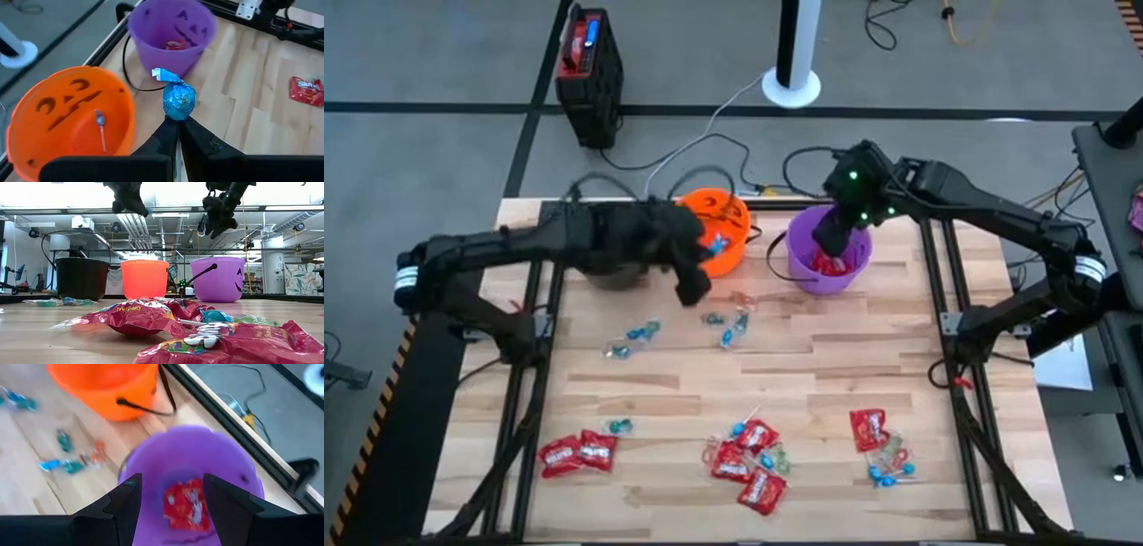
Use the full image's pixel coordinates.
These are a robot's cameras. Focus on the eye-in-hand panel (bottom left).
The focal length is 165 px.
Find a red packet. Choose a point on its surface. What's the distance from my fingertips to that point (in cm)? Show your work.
Where the fingertips would meet: pixel (177, 481), depth ≈ 10.9 cm
Red packet: pixel (187, 505), depth ≈ 27.9 cm
Ahead = object depth − fingertip depth = 27.9 − 10.9 = 17.0 cm
Right of the fingertips ≈ 3.4 cm
Down from the fingertips ≈ 6.8 cm
Straight-line distance = √(ahead² + right² + down²) = √(17.0² + 3.4² + 6.8²) = 18.6 cm
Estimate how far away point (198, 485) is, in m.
0.306
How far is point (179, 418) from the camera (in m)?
0.356
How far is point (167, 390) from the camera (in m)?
0.369
